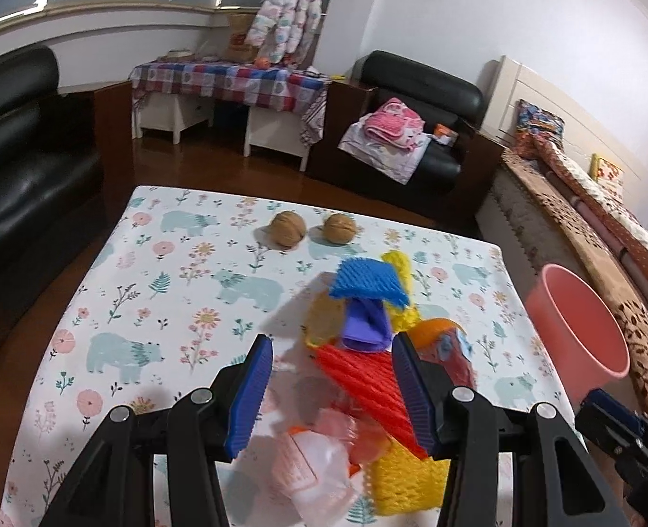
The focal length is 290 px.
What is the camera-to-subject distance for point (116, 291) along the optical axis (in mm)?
210

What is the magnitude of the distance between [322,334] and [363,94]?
1.30 meters

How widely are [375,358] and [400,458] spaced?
7.4 cm

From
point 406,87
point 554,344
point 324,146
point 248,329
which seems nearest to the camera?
point 248,329

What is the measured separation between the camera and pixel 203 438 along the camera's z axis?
61 millimetres

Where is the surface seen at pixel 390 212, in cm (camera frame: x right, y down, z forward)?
(33.4, -26.1, 144.0)

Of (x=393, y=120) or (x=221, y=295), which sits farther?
(x=393, y=120)

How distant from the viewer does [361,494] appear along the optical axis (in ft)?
0.47

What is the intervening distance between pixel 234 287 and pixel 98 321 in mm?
128

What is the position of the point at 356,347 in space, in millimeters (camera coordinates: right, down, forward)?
(22, 57, 192)

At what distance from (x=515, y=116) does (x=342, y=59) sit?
4.008 feet

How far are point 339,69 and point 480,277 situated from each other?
1859 mm

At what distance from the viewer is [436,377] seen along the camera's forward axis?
0.09 meters

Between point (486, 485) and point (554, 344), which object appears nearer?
point (486, 485)

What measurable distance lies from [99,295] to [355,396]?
0.739 feet

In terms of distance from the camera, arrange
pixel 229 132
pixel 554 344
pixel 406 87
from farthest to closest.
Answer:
1. pixel 229 132
2. pixel 406 87
3. pixel 554 344

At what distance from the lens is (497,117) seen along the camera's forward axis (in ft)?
4.96

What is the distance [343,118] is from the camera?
4.221ft

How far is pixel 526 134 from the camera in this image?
4.431 ft

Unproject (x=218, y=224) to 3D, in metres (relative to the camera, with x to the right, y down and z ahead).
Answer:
(-0.118, -0.043, 0.308)

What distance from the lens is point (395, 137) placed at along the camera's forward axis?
4.002 feet

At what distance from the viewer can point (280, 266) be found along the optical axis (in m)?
0.28

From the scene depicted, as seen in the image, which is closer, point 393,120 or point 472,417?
point 472,417
